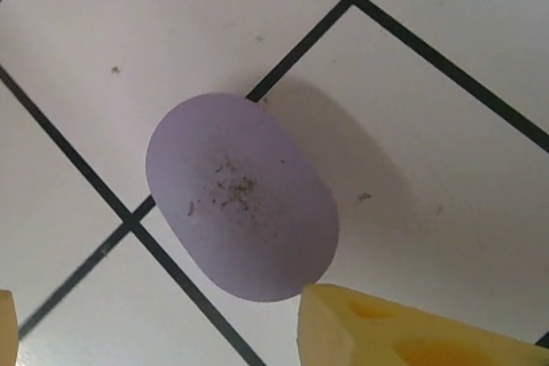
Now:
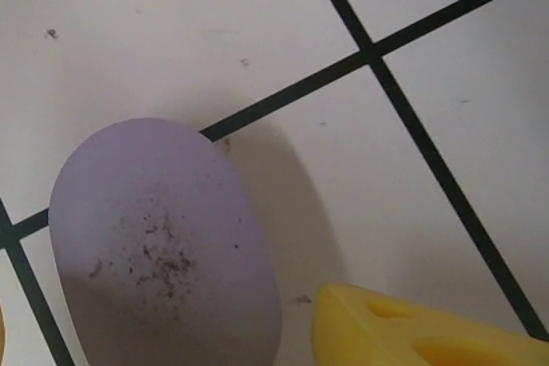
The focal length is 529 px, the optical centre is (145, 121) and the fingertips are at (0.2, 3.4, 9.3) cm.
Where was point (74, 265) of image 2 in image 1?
[175, 212]
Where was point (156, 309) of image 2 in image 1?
[239, 221]
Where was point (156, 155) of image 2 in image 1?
[207, 118]
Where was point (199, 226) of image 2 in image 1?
[251, 155]
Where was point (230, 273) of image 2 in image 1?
[283, 180]
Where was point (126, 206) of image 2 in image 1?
[196, 159]
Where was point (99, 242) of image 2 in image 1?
[186, 190]
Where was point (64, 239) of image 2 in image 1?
[164, 198]
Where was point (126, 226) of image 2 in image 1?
[201, 172]
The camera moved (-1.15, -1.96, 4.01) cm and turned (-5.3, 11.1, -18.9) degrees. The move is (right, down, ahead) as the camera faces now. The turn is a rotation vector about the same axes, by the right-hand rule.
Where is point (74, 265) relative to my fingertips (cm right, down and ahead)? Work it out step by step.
Same point in image 1: (175, 212)
Lens distortion: small
Without the rotation = (175, 212) rotated by (5.3, -11.1, 18.9) degrees = (51, 152)
Parallax in y = 152 - 265 = -113 px
Pixels from centre = 152 - 121 = 31 px
Depth = (focal length * move down - pixels from centre * move ahead) / parallax = (529 * (-1.96) - 31 * 4.01) / (-113) = (-1036.84 - 124.31) / (-113) = -1161.15 / (-113) = 10.3 cm
Right of the camera = (x - centre x) * depth / focal length = (74 - 145) * 10.3 / 529 = -1.4 cm
Down from the camera = (y - centre y) * depth / focal length = (265 - 121) * 10.3 / 529 = 2.8 cm
Offset = (right, down, depth) - fingertips = (-1.4, 2.8, 10.3) - (0.2, 3.4, 9.3) = (-1.6, -0.6, 1.0) cm
If I closed now, would that point be between the fingertips? maybe
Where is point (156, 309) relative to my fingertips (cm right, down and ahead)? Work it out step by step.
Same point in image 1: (239, 221)
Lens distortion: small
Without the rotation = (239, 221) rotated by (5.3, -11.1, 18.9) degrees = (108, 179)
Parallax in y = 179 - 309 = -130 px
Pixels from centre = 179 - 121 = 58 px
Depth = (focal length * move down - pixels from centre * move ahead) / parallax = (529 * (-1.96) - 58 * 4.01) / (-130) = (-1036.84 - 232.58) / (-130) = -1269.42 / (-130) = 9.8 cm
Right of the camera = (x - centre x) * depth / focal length = (156 - 145) * 9.8 / 529 = 0.2 cm
Down from the camera = (y - centre y) * depth / focal length = (309 - 121) * 9.8 / 529 = 3.5 cm
Offset = (right, down, depth) - fingertips = (0.2, 3.5, 9.8) - (0.2, 3.4, 9.3) = (0.0, 0.1, 0.5) cm
If I closed now, would that point be between the fingertips? yes
